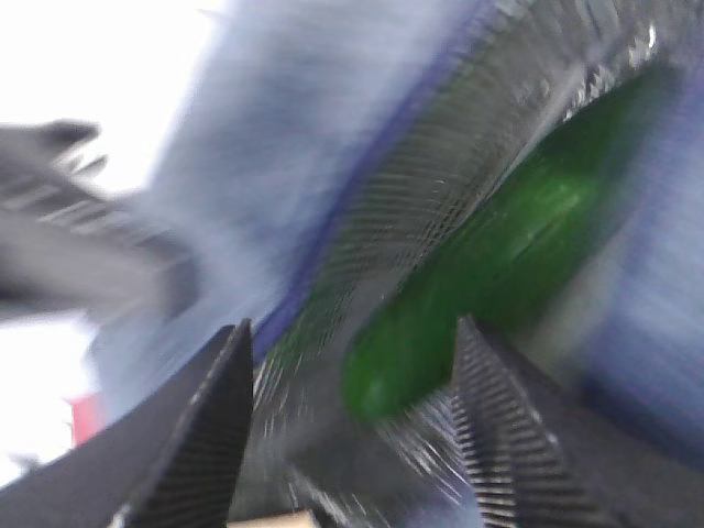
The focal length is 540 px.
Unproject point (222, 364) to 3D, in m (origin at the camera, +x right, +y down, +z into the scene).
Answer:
(-0.024, 0.022, 0.097)

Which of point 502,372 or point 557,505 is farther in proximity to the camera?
point 502,372

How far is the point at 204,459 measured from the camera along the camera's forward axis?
3.43 inches

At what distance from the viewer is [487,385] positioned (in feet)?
0.319

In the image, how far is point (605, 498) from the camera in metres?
0.060

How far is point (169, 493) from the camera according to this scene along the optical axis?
0.071 meters

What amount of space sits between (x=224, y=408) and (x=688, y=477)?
0.072m

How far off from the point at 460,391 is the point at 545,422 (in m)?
0.035

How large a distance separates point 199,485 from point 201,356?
0.075 ft

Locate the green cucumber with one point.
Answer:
(495, 265)

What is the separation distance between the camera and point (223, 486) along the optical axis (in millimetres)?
100

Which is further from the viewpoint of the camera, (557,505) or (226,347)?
(226,347)

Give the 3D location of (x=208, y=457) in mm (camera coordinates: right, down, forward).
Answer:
(-24, 35, 90)

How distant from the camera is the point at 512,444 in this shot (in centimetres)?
8.5

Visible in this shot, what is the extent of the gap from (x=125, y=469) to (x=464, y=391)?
0.216 ft

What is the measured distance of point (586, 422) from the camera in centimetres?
7.9

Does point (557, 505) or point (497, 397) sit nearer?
point (557, 505)

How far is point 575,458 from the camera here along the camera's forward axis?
0.229 ft
